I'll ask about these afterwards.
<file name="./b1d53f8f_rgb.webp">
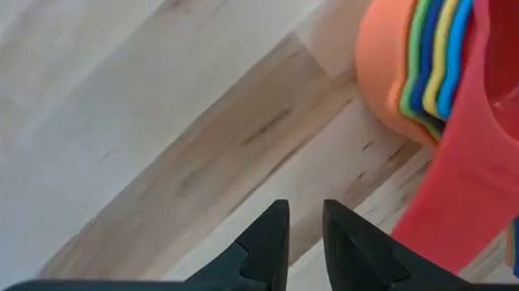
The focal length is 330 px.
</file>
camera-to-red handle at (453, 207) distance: 11 centimeters.
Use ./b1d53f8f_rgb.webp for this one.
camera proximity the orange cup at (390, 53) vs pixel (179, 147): The orange cup at (390, 53).
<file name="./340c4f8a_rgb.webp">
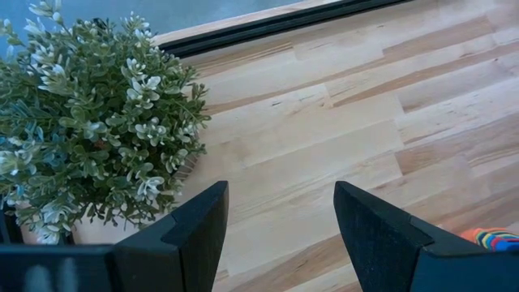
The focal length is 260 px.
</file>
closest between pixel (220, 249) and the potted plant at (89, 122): Pixel (220, 249).
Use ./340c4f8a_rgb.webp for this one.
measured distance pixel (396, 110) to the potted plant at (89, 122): 42 centimeters.
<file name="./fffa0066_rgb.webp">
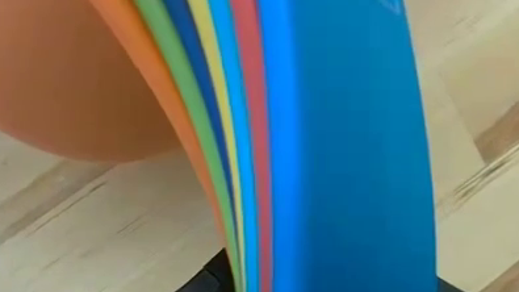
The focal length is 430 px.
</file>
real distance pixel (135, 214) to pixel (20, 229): 3 centimeters.
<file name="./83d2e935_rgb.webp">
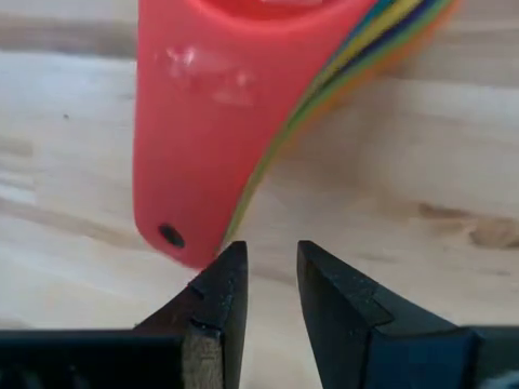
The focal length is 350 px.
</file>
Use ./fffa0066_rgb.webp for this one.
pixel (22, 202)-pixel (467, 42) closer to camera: Pixel (22, 202).
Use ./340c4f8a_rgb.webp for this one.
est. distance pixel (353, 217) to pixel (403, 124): 39 centimeters.
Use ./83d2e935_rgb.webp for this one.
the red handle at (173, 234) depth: 11 centimeters.
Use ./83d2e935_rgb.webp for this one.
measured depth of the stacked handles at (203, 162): 9 centimeters.
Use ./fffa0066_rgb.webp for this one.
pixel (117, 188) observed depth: 14 centimeters.
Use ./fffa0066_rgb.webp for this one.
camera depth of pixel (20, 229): 13 centimeters.
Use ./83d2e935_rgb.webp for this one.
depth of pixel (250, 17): 8 centimeters.
